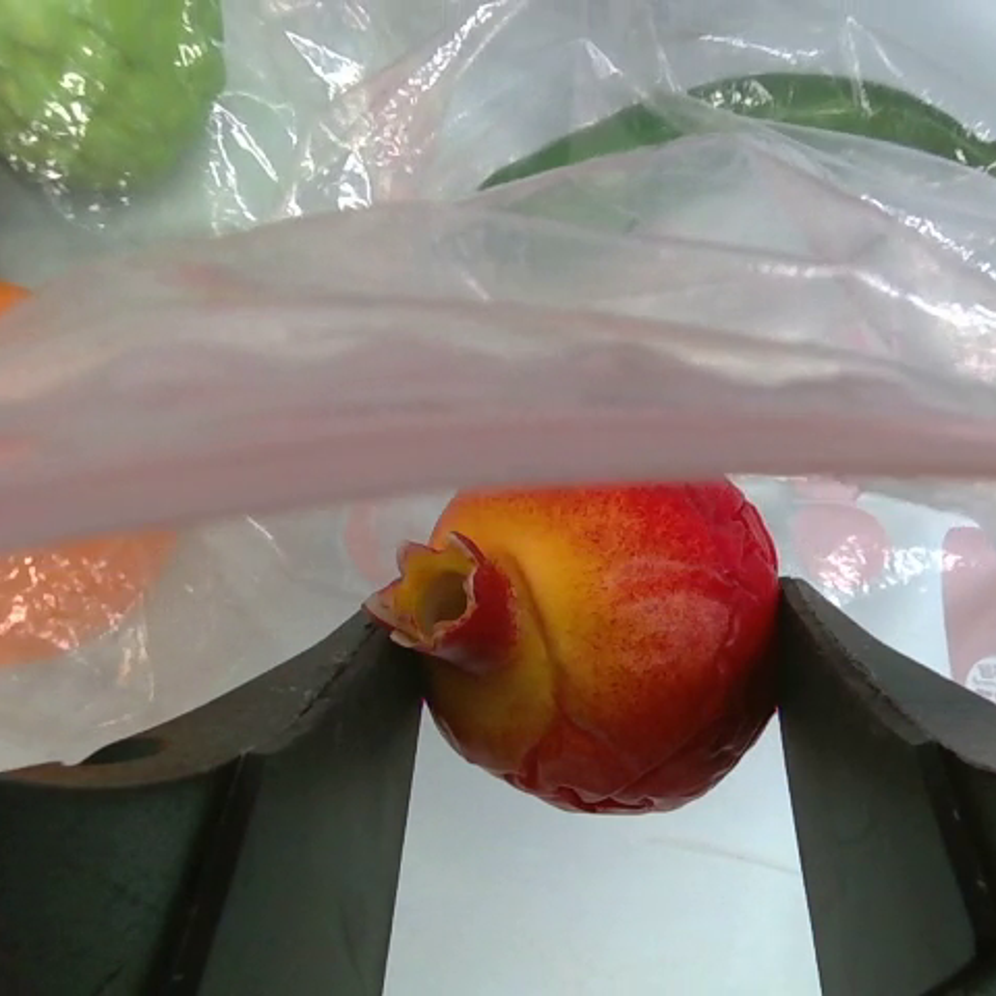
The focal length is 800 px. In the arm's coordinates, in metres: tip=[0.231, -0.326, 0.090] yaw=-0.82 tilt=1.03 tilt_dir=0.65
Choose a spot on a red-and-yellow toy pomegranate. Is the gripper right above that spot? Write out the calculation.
Red-and-yellow toy pomegranate: at (598, 644)
Spot straight below the gripper: (599, 592)
Gap right in the image ≈ -0.005 m
Gap up in the image ≈ -0.009 m
Image right, in the arm's axes = (cos(yaw), sin(yaw)) = (cos(-0.82), sin(-0.82)) = (0.682, -0.731)
Image up, in the arm's axes = (-sin(yaw), cos(yaw)) = (0.731, 0.682)
Move = gap right * image right + gap up * image up = -0.005 * (0.682, -0.731) + (-0.009) * (0.731, 0.682) = (-0.010, -0.002) m
Target = tip + move = (0.231, -0.326) + (-0.010, -0.002) = (0.221, -0.328) m
Distance to move = sqrt((-0.010)^2 + (-0.002)^2) = 0.010 m
Lined up (within 0.02 m)? 0.010 < 0.02, so yes
